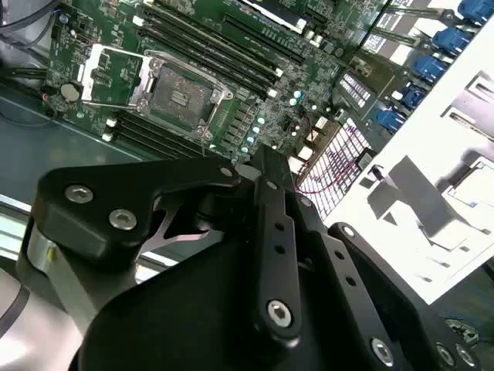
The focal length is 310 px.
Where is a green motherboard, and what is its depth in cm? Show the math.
Position in the image: (168, 79)
Opposite edges: (47, 81), (335, 81)
Size in pixels = 335 − 47 = 288 px
Actual size ≈ 32.0 cm
Depth = focal length × actual size ÷ size in pixels = 310 × 32.0 ÷ 288 = 34.4 cm
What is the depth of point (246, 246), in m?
0.092
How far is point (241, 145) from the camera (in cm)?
37.2
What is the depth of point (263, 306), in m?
0.064
